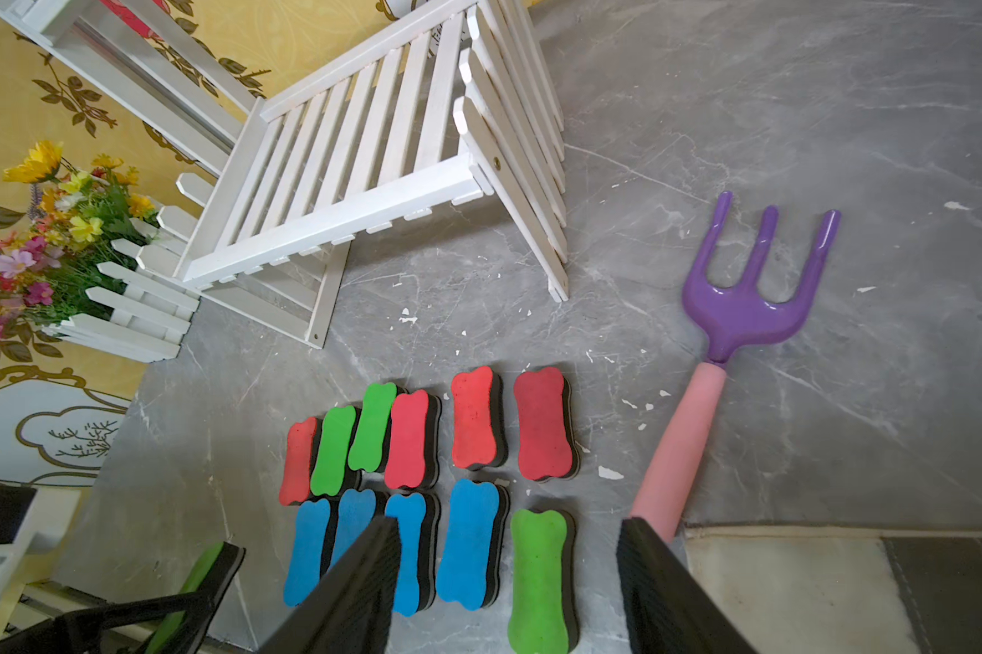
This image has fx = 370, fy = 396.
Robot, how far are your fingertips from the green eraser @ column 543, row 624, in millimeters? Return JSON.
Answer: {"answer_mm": 156}
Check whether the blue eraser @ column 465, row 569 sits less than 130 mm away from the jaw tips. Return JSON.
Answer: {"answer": false}
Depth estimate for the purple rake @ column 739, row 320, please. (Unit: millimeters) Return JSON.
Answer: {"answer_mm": 237}
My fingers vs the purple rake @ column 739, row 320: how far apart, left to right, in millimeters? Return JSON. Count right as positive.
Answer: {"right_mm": 150}
